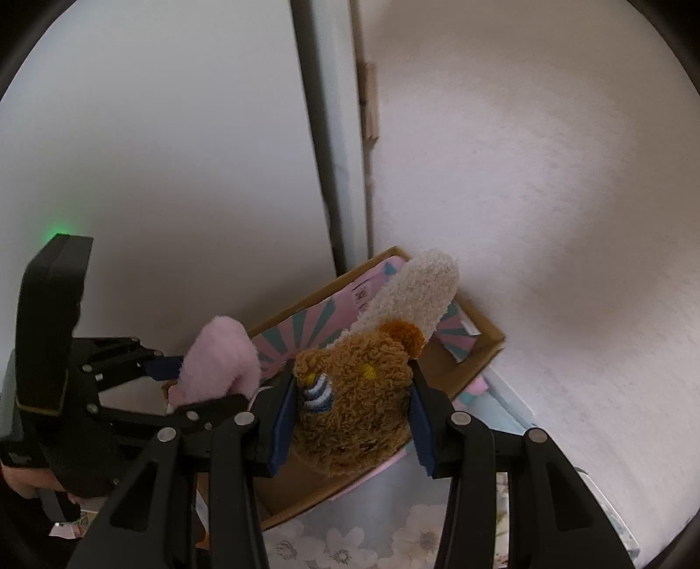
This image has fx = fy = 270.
1. The point seen at column 394, row 525 to the point at column 573, row 234, how far?
31.7 centimeters.
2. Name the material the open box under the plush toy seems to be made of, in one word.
Cardboard
3. In this photo, does the point at column 540, row 421 lie less than 60 centimeters from the point the shot was taken from?
Yes.
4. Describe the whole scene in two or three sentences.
A black gripper holds a fuzzy brown plush toy over an open box with a patterned lining. A second black gripper on the left is next to a fluffy pink item. Below the box is a surface with a floral pattern, and pale, plain surfaces fill the background.
5. Which has the lower depth value, the point at column 573, row 234 or the point seen at column 394, row 525?
The point at column 573, row 234.
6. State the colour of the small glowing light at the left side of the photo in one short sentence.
The glowing light is green.
7. How far is the point at column 390, row 265 from where the picture was taken?
31.6 centimeters.
